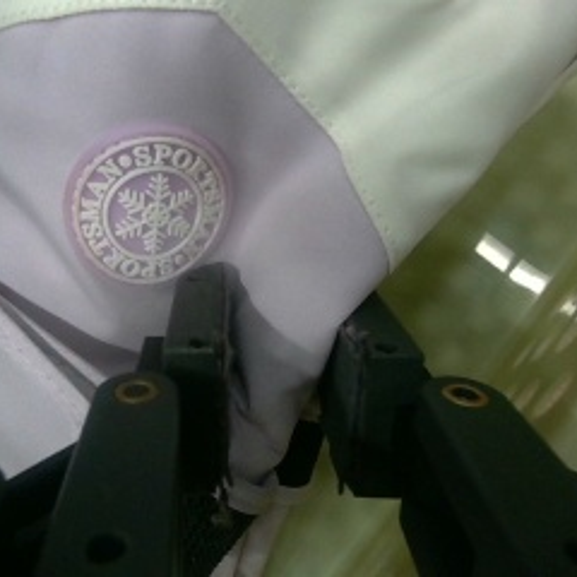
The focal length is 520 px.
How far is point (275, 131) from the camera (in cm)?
8.7
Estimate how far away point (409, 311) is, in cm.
15.5
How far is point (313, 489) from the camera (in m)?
0.149
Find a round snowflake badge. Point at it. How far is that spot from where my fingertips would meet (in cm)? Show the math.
Where the fingertips would meet: at (259, 318), depth ≈ 11.2 cm
Round snowflake badge: at (150, 188), depth ≈ 8.9 cm
Forward = object depth - fingertip depth = 8.9 - 11.2 = -2.3 cm
Right of the fingertips ≈ -2.0 cm
Down from the fingertips ≈ -2.3 cm
Distance = √(forward² + right² + down²) = √((-2.3)² + (-2.0)² + (-2.3)²) = 3.8 cm
